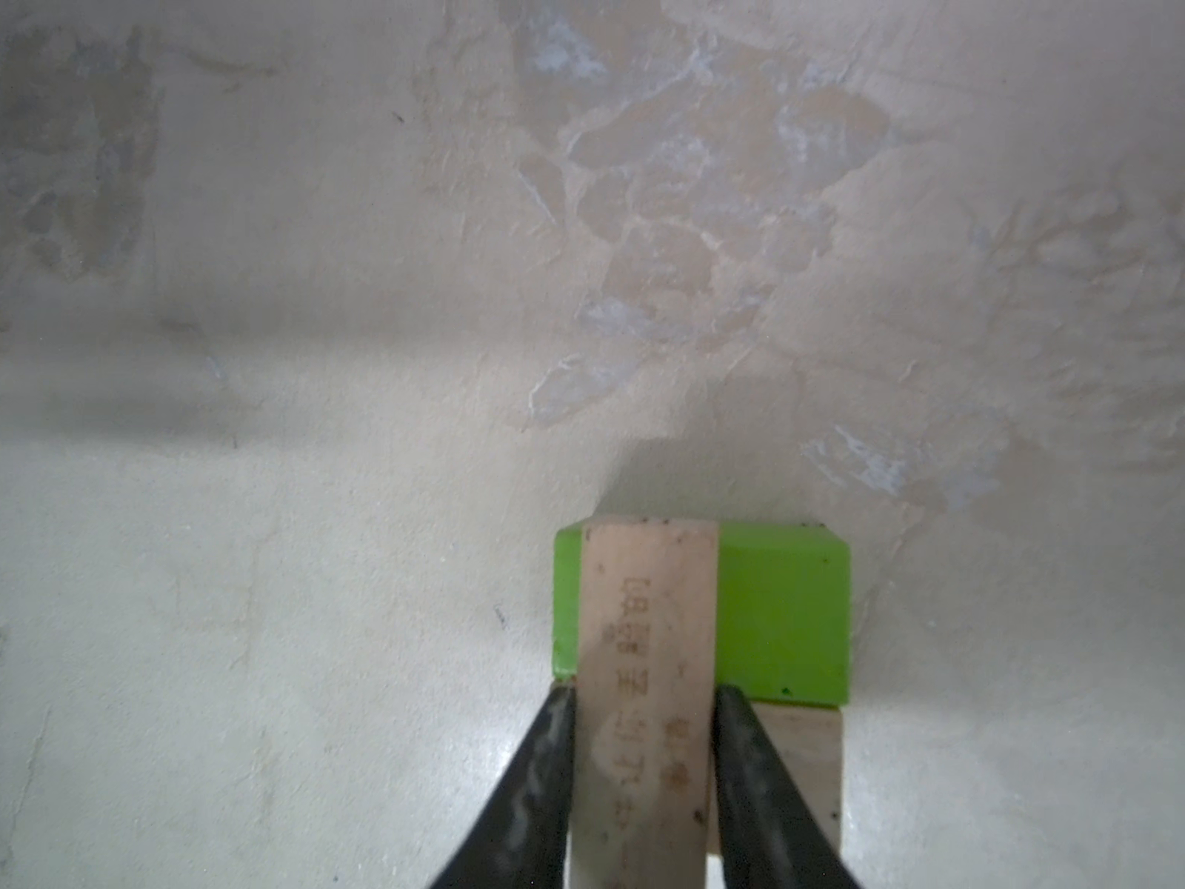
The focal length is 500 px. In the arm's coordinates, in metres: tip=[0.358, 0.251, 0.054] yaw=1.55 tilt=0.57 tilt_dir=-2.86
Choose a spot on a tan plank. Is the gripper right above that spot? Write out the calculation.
Tan plank: at (650, 560)
Where the gripper would land: (640, 723)
Error right in the picture ~ 0.003 m
Error up in the picture ~ 0.030 m
Picture right, in the arm's axes = (cos(yaw), sin(yaw)) = (cos(1.55), sin(1.55)) = (0.021, 1.000)
Picture up, in the arm's axes = (-sin(yaw), cos(yaw)) = (-1.000, 0.021)
Move = error right * picture right + error up * picture up = 0.003 * (0.021, 1.000) + 0.030 * (-1.000, 0.021) = (-0.030, 0.004) m
Goal = tip + move = (0.358, 0.251) + (-0.030, 0.004) = (0.328, 0.255) m
Length of the move = sqrt((-0.030)**2 + 0.004**2) = 0.030 m
Lined up (within 0.02 m)? 0.030 >= 0.02, so no
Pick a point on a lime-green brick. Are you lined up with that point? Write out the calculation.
Lime-green brick: at (783, 566)
Where the gripper would land: (640, 723)
Error right in the picture ~ 0.027 m
Error up in the picture ~ 0.027 m
Picture right, in the arm's axes = (cos(yaw), sin(yaw)) = (cos(1.55), sin(1.55)) = (0.021, 1.000)
Picture up, in the arm's axes = (-sin(yaw), cos(yaw)) = (-1.000, 0.021)
Move = error right * picture right + error up * picture up = 0.027 * (0.021, 1.000) + 0.027 * (-1.000, 0.021) = (-0.026, 0.028) m
Goal = tip + move = (0.358, 0.251) + (-0.026, 0.028) = (0.332, 0.279) m
Length of the move = sqrt((-0.026)**2 + 0.028**2) = 0.038 m
Lined up (within 0.02 m)? 0.038 >= 0.02, so no
